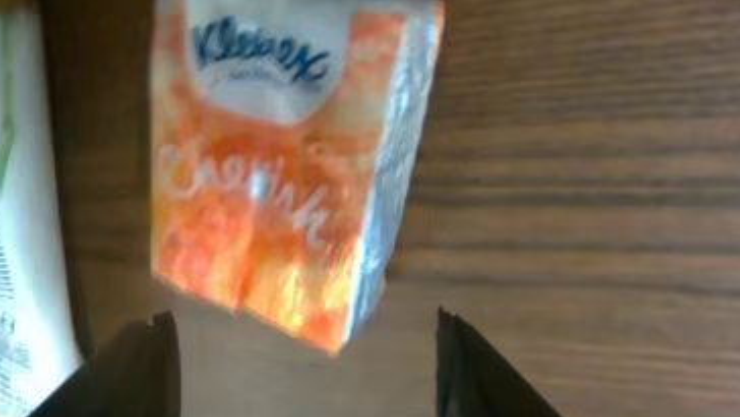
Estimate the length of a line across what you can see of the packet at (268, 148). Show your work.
Actual size ≈ 5.3 cm
Edge pixels: (153, 124), (408, 178)
Apparent size = √((408 − 153)² + (178 − 124)²) = 261 px
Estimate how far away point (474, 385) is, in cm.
7.3
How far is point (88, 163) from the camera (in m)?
0.19
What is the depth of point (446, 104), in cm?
13.9
